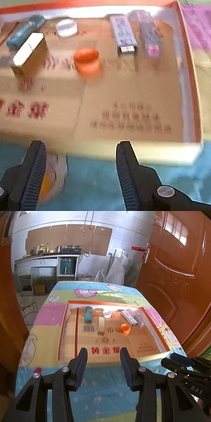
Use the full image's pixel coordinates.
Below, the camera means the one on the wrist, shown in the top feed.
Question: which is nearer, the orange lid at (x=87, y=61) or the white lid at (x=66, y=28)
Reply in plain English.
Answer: That's the orange lid.

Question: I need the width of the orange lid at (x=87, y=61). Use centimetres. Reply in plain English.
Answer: Roughly 2.9 cm.

